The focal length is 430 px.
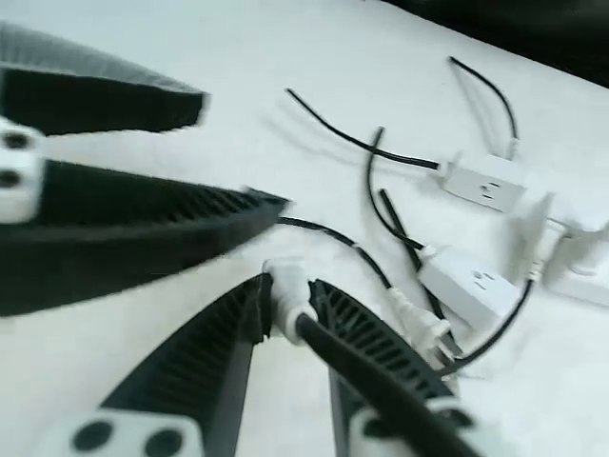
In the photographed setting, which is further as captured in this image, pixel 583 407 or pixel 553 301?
pixel 553 301

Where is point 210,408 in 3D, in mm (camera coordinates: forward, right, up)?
(83, -17, -35)

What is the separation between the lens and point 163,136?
0.351 metres

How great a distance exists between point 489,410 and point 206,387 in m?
0.187

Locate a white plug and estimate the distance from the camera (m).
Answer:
[285, 290], 0.128 m

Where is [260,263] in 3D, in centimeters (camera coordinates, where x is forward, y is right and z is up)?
(27.5, -2.5, -2.6)

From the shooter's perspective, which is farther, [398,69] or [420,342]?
[398,69]

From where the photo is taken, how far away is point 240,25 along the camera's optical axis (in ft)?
1.468

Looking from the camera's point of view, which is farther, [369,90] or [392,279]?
[369,90]

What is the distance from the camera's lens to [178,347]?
0.100 metres

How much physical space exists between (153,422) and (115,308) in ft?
0.665

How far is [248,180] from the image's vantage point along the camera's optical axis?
320 millimetres

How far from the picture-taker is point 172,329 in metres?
0.250

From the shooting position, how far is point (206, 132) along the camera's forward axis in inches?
13.90

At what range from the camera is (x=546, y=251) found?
9.82 inches

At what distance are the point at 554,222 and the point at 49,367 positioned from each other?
11.75 inches

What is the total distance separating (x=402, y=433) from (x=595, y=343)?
22.8 cm

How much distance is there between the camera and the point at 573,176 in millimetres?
317
